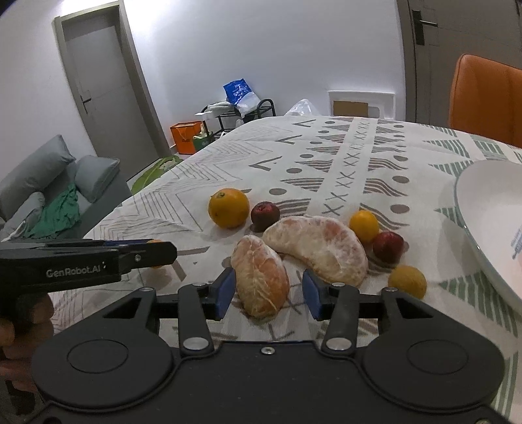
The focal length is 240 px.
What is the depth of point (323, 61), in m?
1.380
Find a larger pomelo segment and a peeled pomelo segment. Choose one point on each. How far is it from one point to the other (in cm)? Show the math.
Larger pomelo segment: at (318, 248), depth ≈ 17.5 cm
Peeled pomelo segment: at (261, 277), depth ≈ 13.0 cm
Offset in the image plane ≈ 4.2 cm
Depth offset = 17.5 - 13.0 = 4.5 cm
Distance = √(offset in the image plane² + depth offset²) = √(4.2² + 4.5²) = 6.2 cm
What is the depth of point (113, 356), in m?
0.044
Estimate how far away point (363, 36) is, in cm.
112.9
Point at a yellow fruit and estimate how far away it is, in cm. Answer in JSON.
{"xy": [408, 281], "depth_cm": 12.8}
